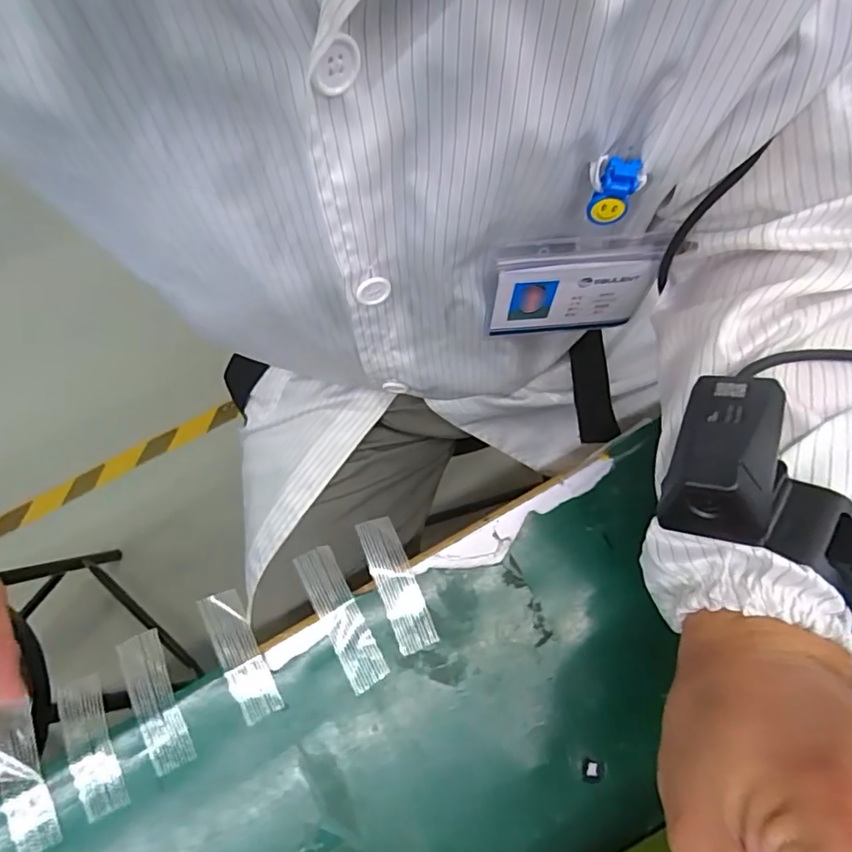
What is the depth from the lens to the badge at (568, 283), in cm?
31.8
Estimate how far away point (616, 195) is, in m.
0.246
